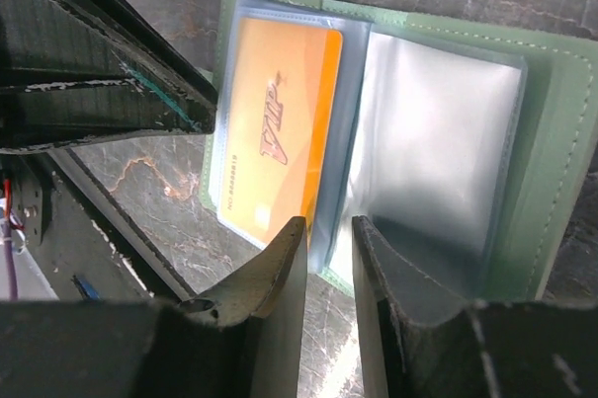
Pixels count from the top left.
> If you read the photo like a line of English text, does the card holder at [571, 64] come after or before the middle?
After
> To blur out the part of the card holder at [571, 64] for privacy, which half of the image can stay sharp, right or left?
Left
